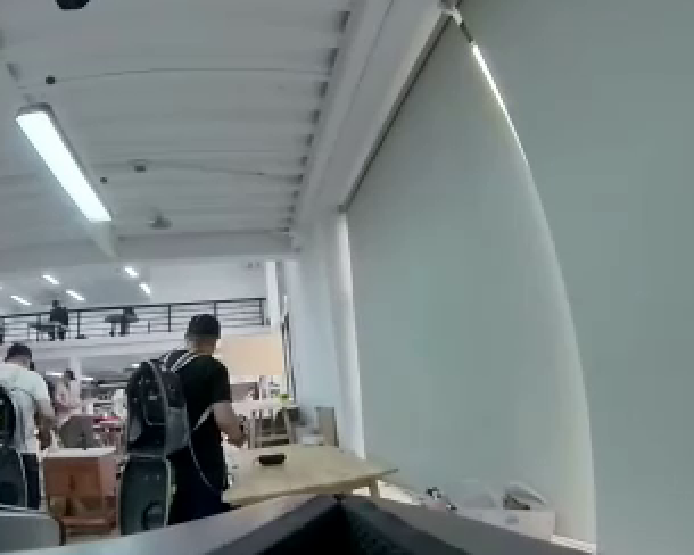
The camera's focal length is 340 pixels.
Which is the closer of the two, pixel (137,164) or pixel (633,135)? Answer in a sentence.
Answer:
Looking at pixel (137,164) and pixel (633,135), the camera sits closer to pixel (633,135).
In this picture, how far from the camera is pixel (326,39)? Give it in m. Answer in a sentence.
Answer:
The distance from the camera to pixel (326,39) is 1.68 meters.
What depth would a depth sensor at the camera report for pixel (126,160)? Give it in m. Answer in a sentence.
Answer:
The picture puts pixel (126,160) at a depth of 2.19 meters.
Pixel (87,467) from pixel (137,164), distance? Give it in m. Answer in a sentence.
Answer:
The estimated distance from pixel (137,164) to pixel (87,467) is 2.52 meters.
